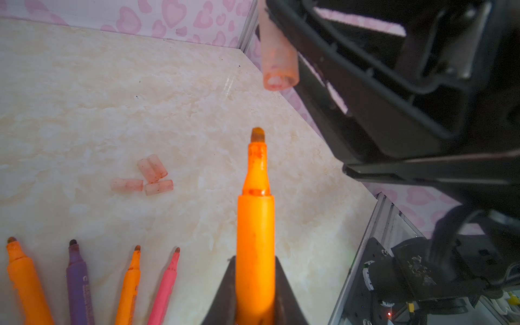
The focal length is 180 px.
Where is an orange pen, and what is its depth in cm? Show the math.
Position in the image: (255, 228)
Edge pixels: (237, 226), (274, 226)
Size in pixels = 274 - 237 = 37 px
True size ≈ 1.4 cm
Depth = focal length * true size / size in pixels = 180 * 1.4 / 37 = 6.8 cm
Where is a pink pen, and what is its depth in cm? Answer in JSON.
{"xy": [159, 308], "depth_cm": 19.3}
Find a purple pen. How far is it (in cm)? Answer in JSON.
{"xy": [80, 301], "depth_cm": 17.0}
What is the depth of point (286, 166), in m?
0.444
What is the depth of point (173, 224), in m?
0.257
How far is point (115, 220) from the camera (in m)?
0.230
